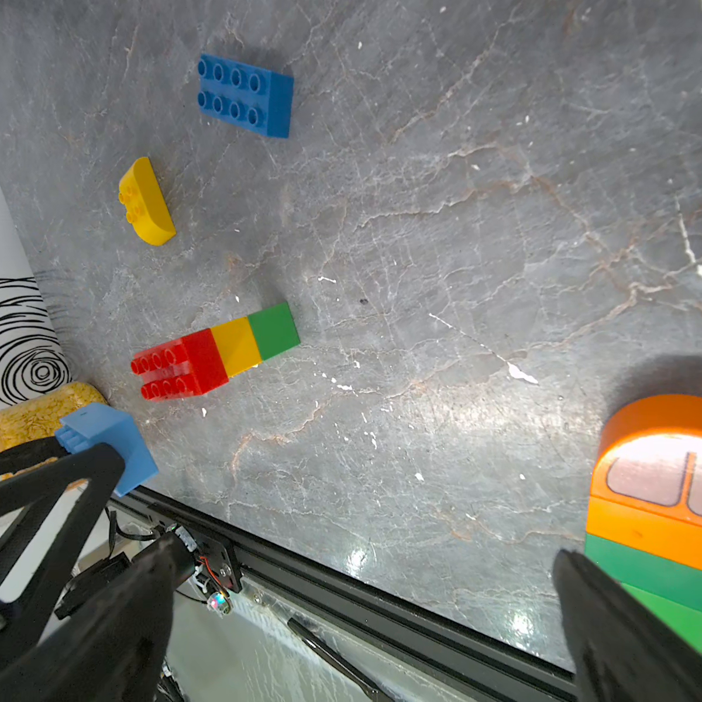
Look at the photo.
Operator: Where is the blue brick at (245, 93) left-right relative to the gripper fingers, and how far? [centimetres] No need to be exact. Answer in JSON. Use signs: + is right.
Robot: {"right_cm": -7}
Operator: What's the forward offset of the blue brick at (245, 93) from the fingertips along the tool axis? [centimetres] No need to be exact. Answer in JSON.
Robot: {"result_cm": 21}
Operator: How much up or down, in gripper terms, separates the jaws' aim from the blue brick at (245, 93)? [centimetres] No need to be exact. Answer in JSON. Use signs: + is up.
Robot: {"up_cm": 11}
